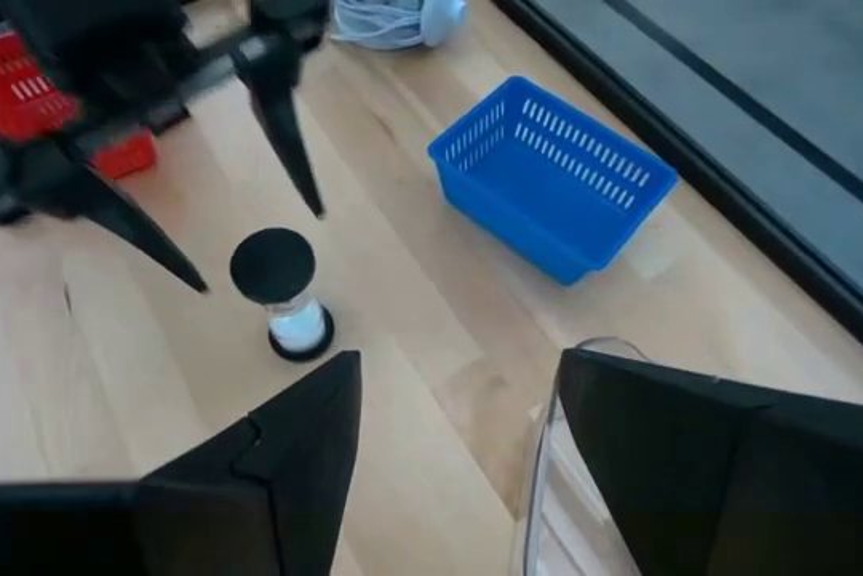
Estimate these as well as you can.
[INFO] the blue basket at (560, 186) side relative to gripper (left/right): right
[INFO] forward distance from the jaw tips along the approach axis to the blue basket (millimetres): 344
